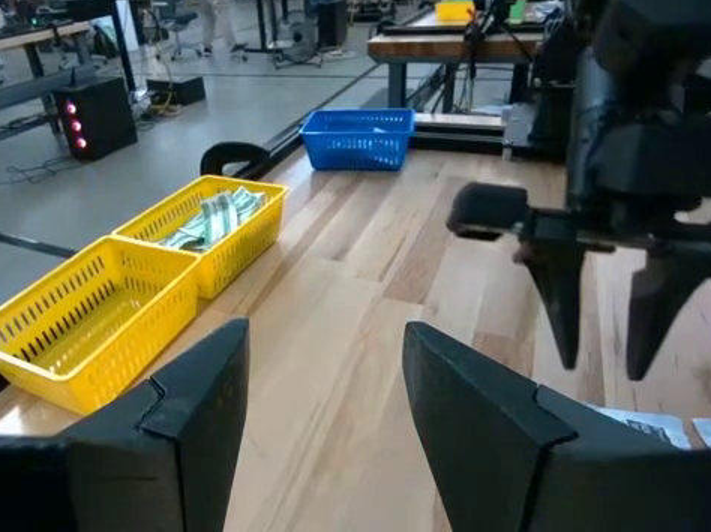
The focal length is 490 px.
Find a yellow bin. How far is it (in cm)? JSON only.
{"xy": [80, 331], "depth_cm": 42.2}
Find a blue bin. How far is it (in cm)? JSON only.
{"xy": [356, 137], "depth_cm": 65.9}
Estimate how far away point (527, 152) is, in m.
0.676
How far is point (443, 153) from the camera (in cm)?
72.5
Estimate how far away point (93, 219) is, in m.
2.627
